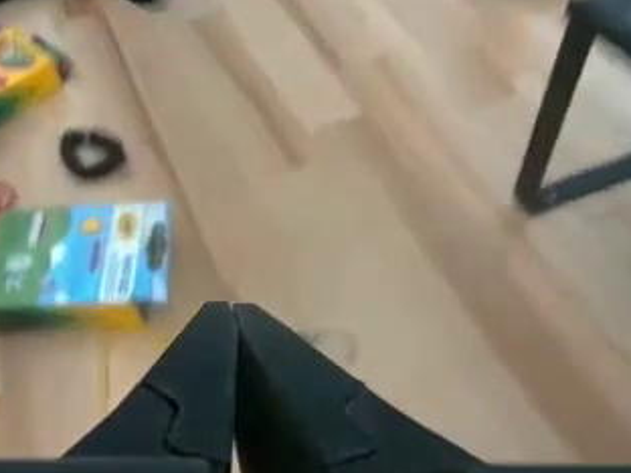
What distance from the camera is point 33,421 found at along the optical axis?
12.98 inches

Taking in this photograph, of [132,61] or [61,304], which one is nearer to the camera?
[61,304]

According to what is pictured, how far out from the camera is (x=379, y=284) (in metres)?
0.377

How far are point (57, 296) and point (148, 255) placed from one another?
0.056 metres

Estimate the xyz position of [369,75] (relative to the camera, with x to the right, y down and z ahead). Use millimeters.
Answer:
(36, -116, 485)

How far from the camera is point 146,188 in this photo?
427 mm

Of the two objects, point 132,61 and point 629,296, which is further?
point 132,61

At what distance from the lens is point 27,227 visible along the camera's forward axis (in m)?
0.375

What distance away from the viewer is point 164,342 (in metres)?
0.357

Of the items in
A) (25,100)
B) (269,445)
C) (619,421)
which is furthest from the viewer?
(25,100)

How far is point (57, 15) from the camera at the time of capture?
56.3 centimetres

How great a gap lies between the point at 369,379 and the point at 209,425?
0.285 metres

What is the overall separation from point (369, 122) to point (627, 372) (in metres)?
0.210

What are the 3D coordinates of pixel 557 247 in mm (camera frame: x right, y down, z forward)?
(127, 6, 389)

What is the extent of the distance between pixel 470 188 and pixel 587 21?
0.446 feet

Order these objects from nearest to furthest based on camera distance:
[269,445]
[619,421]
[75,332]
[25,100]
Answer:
1. [269,445]
2. [619,421]
3. [75,332]
4. [25,100]

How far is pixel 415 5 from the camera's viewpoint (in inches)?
20.91

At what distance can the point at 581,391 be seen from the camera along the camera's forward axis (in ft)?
1.112

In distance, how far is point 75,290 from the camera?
0.348m

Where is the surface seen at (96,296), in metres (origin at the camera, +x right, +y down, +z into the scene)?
(-0.120, 0.033, 0.345)

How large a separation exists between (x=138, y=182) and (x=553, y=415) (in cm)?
27.3

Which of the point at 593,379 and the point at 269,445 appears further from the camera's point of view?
the point at 593,379

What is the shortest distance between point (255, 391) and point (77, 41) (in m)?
0.526
